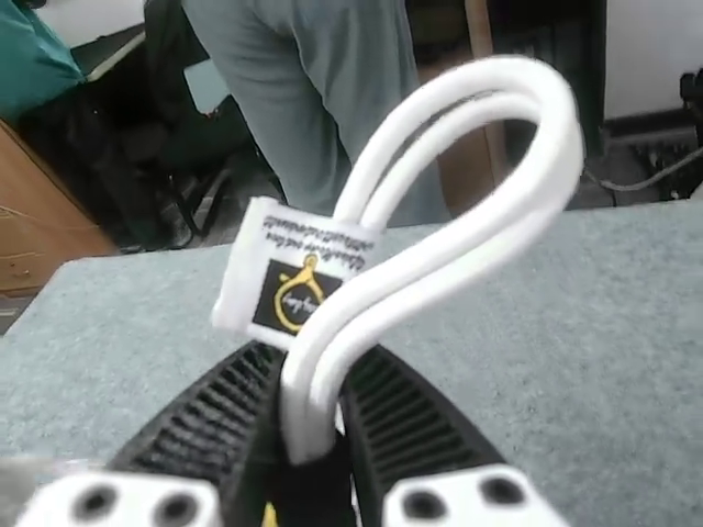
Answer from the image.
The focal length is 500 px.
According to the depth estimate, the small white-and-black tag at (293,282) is 11 centimeters from the camera.
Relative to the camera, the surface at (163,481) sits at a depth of 8 centimeters.
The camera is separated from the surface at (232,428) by 9 centimeters.
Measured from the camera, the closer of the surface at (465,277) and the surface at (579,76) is the surface at (465,277).
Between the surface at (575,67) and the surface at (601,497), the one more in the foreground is the surface at (601,497).
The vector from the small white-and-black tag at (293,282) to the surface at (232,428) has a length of 3 centimeters.
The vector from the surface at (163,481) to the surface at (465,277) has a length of 6 centimeters.
